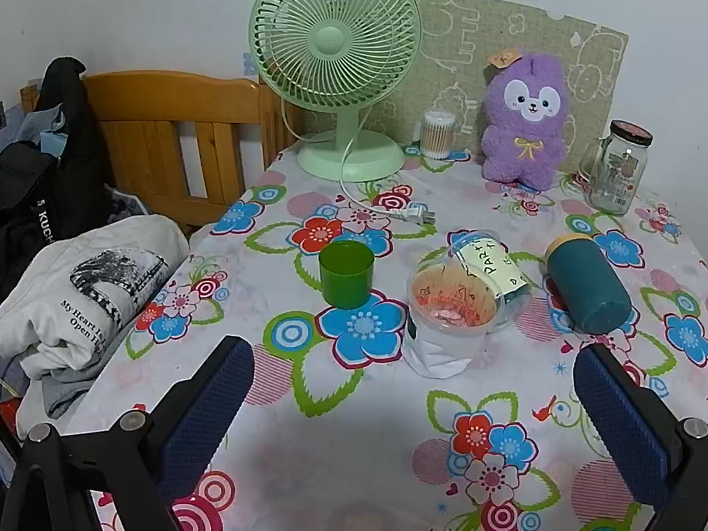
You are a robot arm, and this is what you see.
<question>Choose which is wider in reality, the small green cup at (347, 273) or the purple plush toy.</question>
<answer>the purple plush toy</answer>
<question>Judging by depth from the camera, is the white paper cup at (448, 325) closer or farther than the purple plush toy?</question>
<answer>closer</answer>
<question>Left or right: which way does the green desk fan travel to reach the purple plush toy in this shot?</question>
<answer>right</answer>
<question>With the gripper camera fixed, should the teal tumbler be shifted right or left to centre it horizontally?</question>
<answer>left</answer>
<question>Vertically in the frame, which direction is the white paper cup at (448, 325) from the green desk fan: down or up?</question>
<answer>down</answer>
